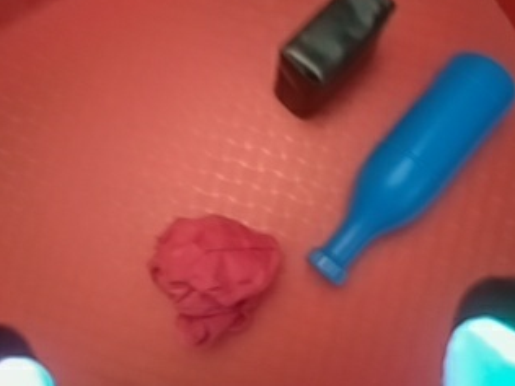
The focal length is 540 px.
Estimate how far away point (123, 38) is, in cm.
25.4
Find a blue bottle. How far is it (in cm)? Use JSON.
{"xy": [411, 165], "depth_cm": 21.0}
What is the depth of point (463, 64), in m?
0.218
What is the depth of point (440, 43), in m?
0.249
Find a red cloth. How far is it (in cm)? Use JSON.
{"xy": [215, 266], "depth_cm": 19.2}
